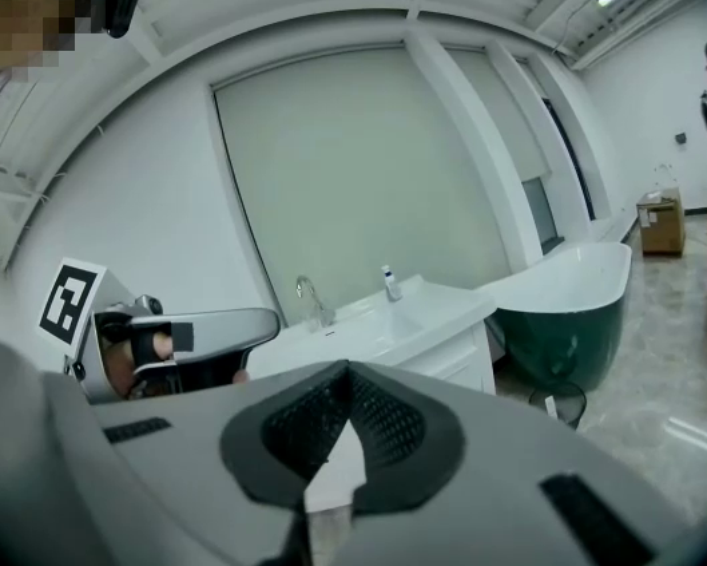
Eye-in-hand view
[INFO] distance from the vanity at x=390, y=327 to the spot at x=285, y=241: 71.7 cm
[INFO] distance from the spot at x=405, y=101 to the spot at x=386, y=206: 79.8 cm
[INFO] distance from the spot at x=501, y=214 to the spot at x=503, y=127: 82.0 cm
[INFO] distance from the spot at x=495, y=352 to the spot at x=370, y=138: 150.1 cm
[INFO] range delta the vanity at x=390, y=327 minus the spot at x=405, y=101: -36.5 cm
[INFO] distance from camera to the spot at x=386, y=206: 107.8 cm
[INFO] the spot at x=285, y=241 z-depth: 103.4 cm
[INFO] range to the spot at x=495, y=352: 105.9 cm
